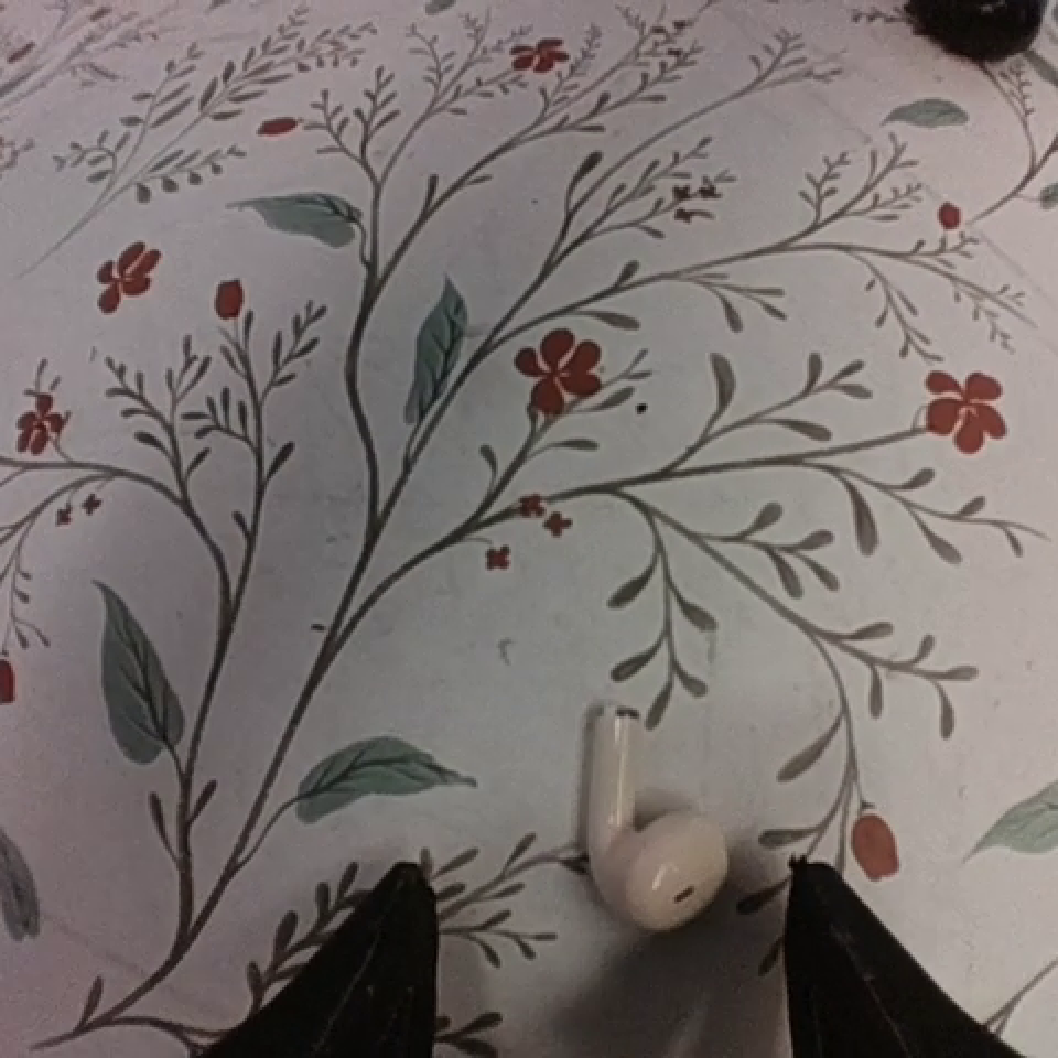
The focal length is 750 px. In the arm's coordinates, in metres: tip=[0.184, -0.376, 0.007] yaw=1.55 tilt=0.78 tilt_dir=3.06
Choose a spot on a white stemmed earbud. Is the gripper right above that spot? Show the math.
White stemmed earbud: at (657, 876)
Where the gripper would land: (613, 899)
Offset right in the image ≈ 0.006 m
Offset up in the image ≈ 0.003 m
Image right, in the arm's axes = (cos(yaw), sin(yaw)) = (cos(1.55), sin(1.55)) = (0.021, 1.000)
Image up, in the arm's axes = (-sin(yaw), cos(yaw)) = (-1.000, 0.021)
Move = offset right · image right + offset up · image up = 0.006 · (0.021, 1.000) + 0.003 · (-1.000, 0.021) = (-0.003, 0.006) m
Goal = tip + move = (0.184, -0.376) + (-0.003, 0.006) = (0.181, -0.370) m
Length of the move = √((-0.003)² + 0.006²) = 0.007 m
Lined up (within 0.02 m)? 0.007 < 0.02, so yes
